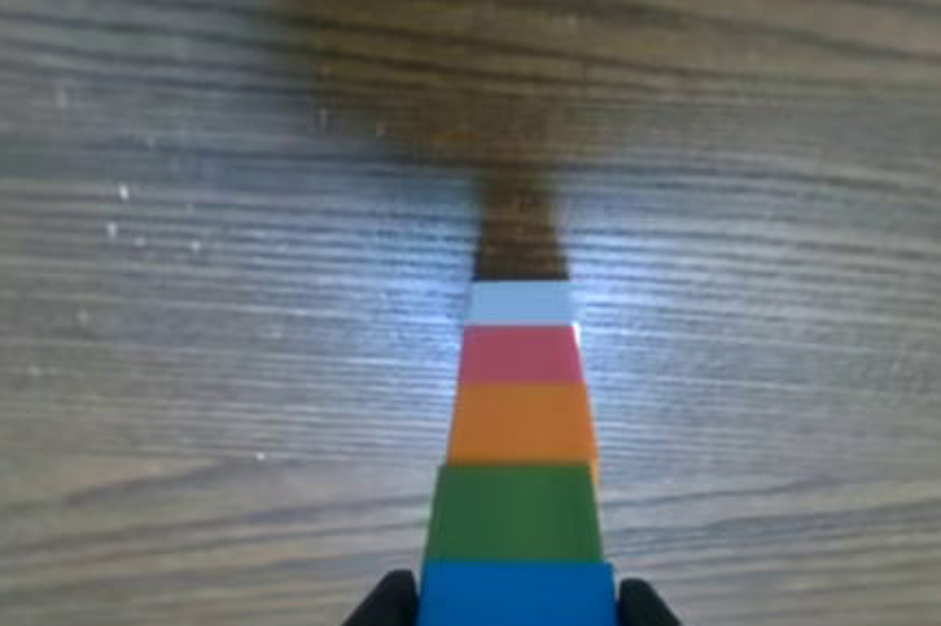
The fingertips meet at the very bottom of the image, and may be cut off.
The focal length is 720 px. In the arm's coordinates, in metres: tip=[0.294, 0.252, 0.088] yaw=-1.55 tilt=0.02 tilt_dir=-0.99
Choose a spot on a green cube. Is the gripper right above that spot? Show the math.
Green cube: pixel (513, 508)
Where the gripper would land: (513, 326)
Error right in the picture ≈ 0.000 m
Error up in the picture ≈ 0.012 m (measured in the arm's xy plane; from this camera angle, the point appears below the landing spot)
Picture right, in the arm's axes = (cos(yaw), sin(yaw)) = (cos(-1.55), sin(-1.55)) = (0.021, -1.000)
Picture up, in the arm's axes = (-sin(yaw), cos(yaw)) = (1.000, 0.021)
Move = error right × picture right + error up × picture up = 0.000 × (0.021, -1.000) + 0.012 × (1.000, 0.021) = (0.012, 0.000) m
Goal = tip + move = (0.294, 0.252) + (0.012, 0.000) = (0.306, 0.252) m
Distance to move = √(0.012² + 0.000²) = 0.012 m
Lined up (within 0.02 m)? 0.012 < 0.02, so yes
